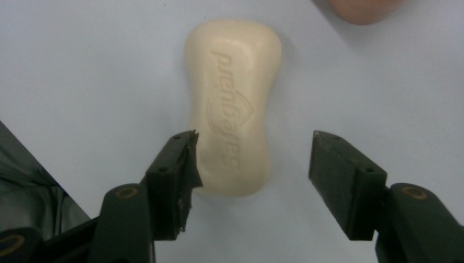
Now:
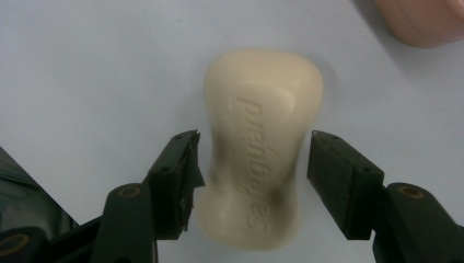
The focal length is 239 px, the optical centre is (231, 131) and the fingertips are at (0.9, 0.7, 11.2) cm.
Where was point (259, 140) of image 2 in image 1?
[229, 86]
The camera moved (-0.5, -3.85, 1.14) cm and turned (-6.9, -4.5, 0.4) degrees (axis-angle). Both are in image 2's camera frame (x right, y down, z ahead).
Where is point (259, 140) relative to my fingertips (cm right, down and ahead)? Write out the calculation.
In image 1: (229, 86)
Lens distortion: small
Corrected for the turn = (229, 86) rotated by (6.9, 4.5, -0.4) degrees = (248, 55)
Disparity in y = 55 - 140 = -85 px
Pixels from centre = 55 - 131 = -76 px
Depth = (focal length * move down - pixels from centre * move ahead) / disparity = (239 * (-3.85) - (-76) * 1.14) / (-85) = (-920.15 - (-86.64)) / (-85) = -833.51 / (-85) = 9.8 cm
Right of the camera = (x - centre x) * depth / focal length = (259 - 231) * 9.8 / 239 = 1.1 cm
Down from the camera = (y - centre y) * depth / focal length = (140 - 131) * 9.8 / 239 = 0.4 cm
Offset = (right, down, depth) - fingertips = (1.1, 0.4, 9.8) - (0.9, 0.7, 11.2) = (0.2, -0.3, -1.4) cm
Would closing now pinch that exact spot? yes
